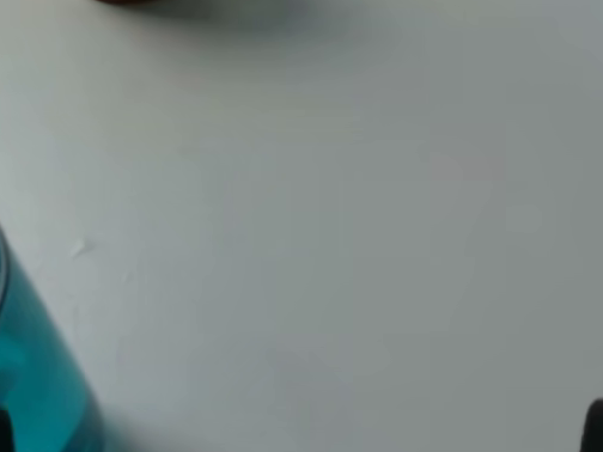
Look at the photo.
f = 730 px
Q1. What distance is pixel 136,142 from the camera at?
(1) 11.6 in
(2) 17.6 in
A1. 1

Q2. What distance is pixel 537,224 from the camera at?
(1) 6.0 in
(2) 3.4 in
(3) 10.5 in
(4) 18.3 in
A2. 3

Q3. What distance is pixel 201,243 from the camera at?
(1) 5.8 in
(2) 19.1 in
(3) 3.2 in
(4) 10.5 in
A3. 4

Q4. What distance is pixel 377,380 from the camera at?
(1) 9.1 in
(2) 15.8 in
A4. 1

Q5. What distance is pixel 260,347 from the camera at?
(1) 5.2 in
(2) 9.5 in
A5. 2

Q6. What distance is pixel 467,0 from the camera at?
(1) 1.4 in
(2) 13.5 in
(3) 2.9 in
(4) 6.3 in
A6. 2

